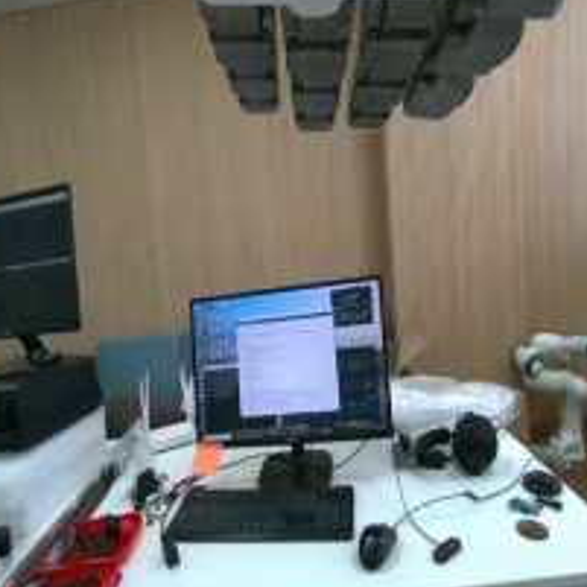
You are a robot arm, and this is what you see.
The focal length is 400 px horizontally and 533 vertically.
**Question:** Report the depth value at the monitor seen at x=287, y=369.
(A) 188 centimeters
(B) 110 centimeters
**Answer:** B

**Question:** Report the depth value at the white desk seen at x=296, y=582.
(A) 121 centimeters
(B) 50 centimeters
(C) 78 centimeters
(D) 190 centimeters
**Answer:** C

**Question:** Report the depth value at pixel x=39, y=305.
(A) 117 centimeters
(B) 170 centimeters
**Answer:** A

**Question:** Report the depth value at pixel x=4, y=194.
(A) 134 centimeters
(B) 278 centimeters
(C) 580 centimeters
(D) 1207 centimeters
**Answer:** B

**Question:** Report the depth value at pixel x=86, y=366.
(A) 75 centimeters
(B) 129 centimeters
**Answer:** B

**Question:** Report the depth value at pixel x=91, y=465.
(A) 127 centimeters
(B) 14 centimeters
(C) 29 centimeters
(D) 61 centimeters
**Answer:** A

